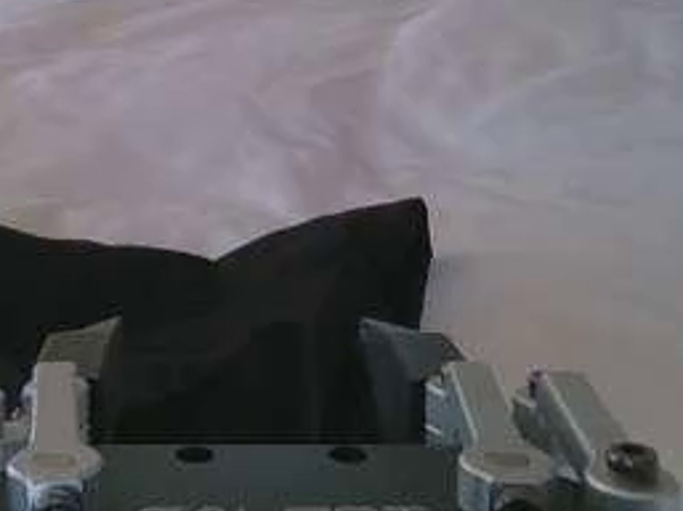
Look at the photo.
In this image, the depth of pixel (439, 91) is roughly 28 inches.
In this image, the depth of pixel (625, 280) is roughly 17 inches.
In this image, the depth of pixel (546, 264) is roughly 18 inches.
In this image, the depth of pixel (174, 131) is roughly 25 inches.
